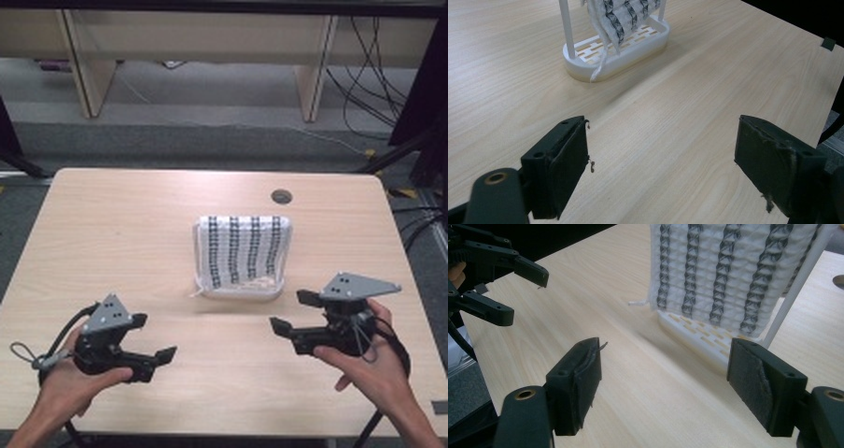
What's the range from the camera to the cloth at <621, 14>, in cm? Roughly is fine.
Around 21 cm.

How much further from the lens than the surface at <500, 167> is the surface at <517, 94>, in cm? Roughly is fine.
Roughly 5 cm farther from the camera.

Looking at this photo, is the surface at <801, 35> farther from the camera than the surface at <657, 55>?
yes

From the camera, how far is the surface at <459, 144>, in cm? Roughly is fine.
It's about 18 cm away.

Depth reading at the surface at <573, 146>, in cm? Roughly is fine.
Close to 8 cm.

